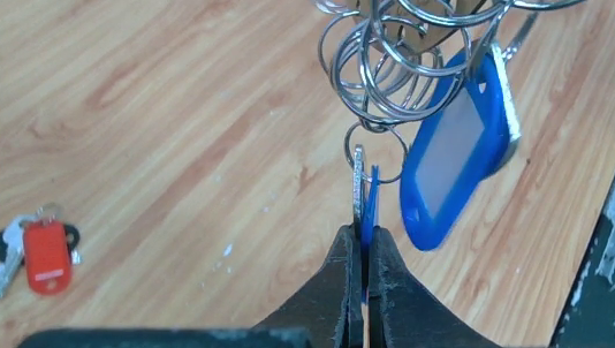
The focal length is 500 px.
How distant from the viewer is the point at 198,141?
14.70 inches

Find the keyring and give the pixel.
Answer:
(379,83)

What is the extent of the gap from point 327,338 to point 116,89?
0.359 metres

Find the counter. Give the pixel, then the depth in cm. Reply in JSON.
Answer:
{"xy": [103, 73], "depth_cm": 39.7}

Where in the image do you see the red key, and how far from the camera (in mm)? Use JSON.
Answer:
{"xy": [46, 254], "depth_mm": 314}

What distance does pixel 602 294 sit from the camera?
1.094 ft

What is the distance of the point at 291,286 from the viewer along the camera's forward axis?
1.062ft

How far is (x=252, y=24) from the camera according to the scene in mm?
437

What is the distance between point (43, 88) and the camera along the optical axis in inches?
15.18

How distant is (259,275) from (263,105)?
0.450 ft

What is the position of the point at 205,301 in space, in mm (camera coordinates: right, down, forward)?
(-62, 79, 315)

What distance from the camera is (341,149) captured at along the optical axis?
38.0cm

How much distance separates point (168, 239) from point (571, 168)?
0.316m

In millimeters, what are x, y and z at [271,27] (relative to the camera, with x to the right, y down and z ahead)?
(-30, -127, 438)

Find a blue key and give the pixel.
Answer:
(369, 206)

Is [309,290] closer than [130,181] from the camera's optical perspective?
Yes

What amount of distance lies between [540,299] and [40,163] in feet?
1.160

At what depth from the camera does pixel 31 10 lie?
0.422m

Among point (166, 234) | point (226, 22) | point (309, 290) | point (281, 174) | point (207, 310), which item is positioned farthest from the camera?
point (226, 22)

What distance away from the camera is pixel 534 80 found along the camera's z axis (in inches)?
17.18

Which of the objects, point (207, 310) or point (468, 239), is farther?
point (468, 239)
